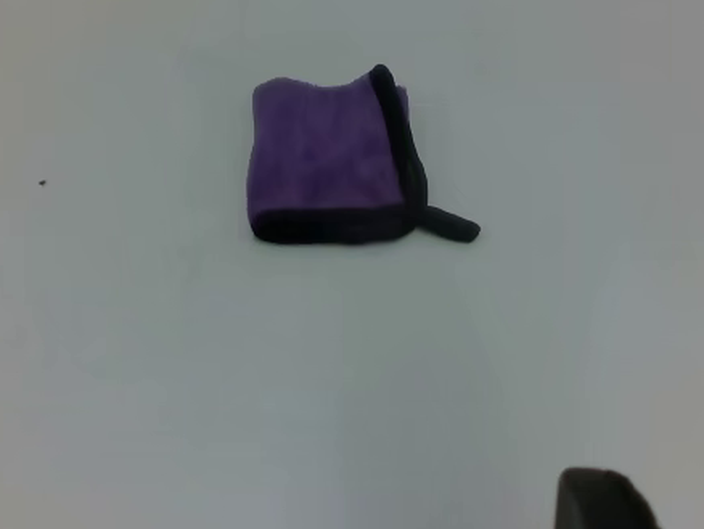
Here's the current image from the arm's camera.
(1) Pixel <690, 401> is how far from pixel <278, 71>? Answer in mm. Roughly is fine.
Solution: 322 mm
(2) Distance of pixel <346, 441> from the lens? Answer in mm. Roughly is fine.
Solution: 506 mm
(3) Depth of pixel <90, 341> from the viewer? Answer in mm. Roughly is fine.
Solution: 526 mm
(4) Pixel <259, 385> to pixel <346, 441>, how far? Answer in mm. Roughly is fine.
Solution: 55 mm
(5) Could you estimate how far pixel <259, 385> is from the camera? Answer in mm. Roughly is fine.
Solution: 520 mm
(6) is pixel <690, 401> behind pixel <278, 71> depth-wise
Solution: No
